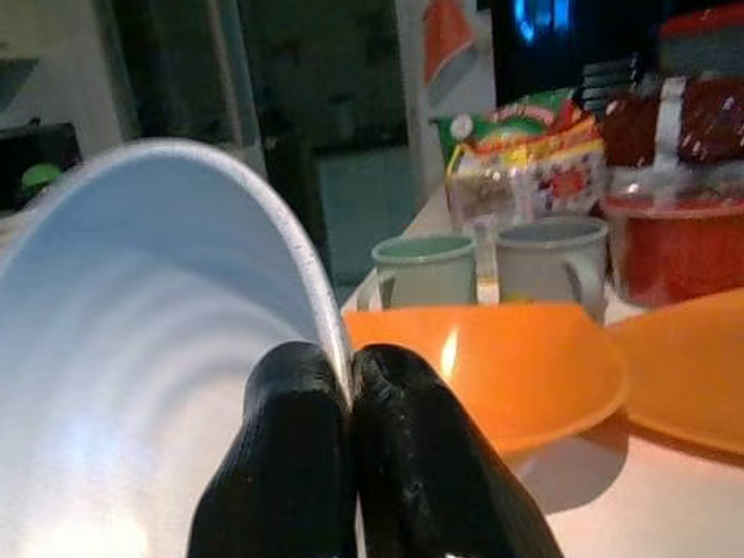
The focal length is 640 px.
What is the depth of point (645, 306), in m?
0.500
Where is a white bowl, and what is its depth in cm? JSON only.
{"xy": [76, 423], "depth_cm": 18.8}
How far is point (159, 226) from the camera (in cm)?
16.1
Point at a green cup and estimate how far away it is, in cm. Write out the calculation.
Position in the image: (426, 270)
Endpoints: (375, 273), (474, 268)
Size in pixels = sqrt((474 - 375)^2 + (273 - 268)^2) = 99 px
Physical size: about 7.5 cm
Depth = focal length * physical size / size in pixels = 640 * 7.5 / 99 = 48.5 cm
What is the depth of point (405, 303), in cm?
48.2
